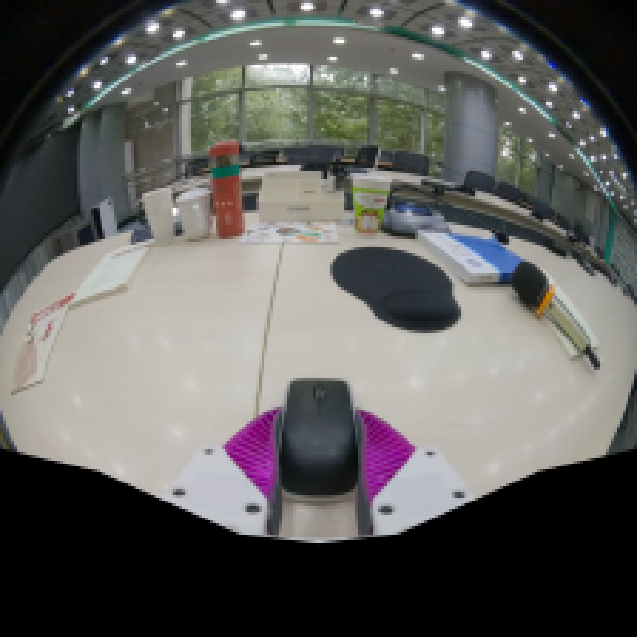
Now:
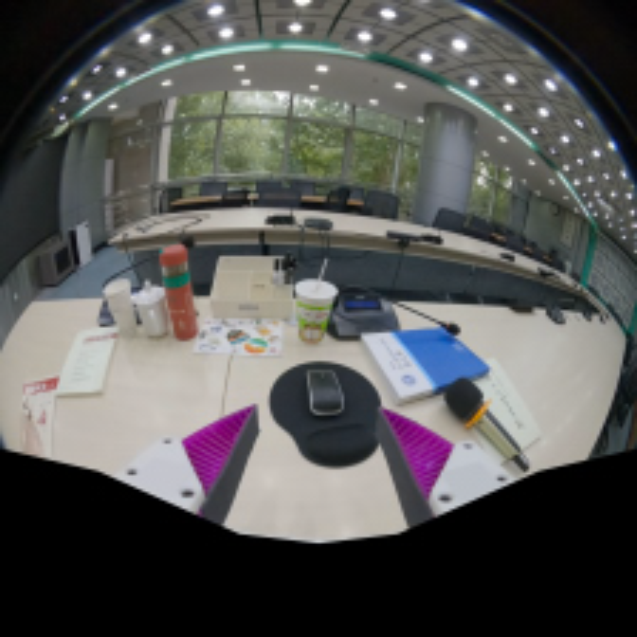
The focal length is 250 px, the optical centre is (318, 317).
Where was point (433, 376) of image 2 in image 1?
[496, 265]
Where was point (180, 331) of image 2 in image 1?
[225, 226]
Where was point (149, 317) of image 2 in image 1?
[192, 210]
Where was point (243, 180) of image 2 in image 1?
[269, 148]
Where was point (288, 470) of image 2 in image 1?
[363, 331]
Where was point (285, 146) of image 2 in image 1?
[308, 118]
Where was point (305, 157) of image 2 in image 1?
[329, 129]
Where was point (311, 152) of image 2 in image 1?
[334, 123]
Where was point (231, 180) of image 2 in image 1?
[257, 149]
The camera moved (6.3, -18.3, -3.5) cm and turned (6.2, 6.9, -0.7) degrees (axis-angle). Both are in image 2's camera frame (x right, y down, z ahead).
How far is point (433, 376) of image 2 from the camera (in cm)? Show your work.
Match in image 1: (496, 265)
Lens distortion: too large to triangulate
Estimated depth ≈ 48.9 cm
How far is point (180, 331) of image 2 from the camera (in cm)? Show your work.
Match in image 1: (225, 226)
Lens distortion: too large to triangulate
Estimated depth ≈ 52.6 cm
